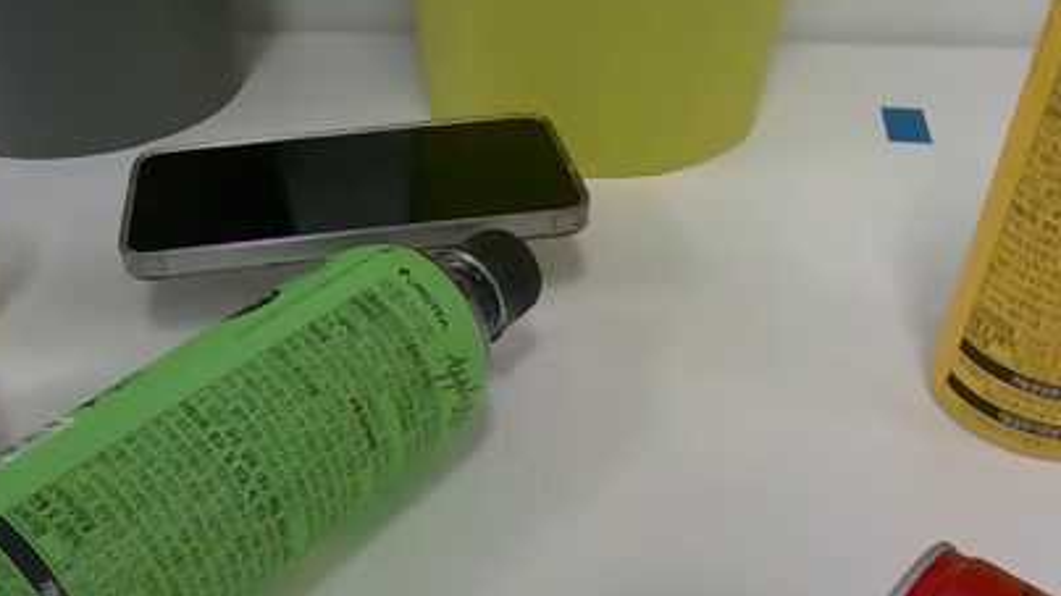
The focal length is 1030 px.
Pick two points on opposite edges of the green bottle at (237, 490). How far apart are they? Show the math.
Physical size ≈ 5.8 cm
Edge pixels: (157, 362), (285, 567)
Size in pixels = √((285 - 157)² + (567 - 362)²) = 242 px
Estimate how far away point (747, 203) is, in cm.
42.5
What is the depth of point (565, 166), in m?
0.37
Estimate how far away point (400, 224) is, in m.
0.35
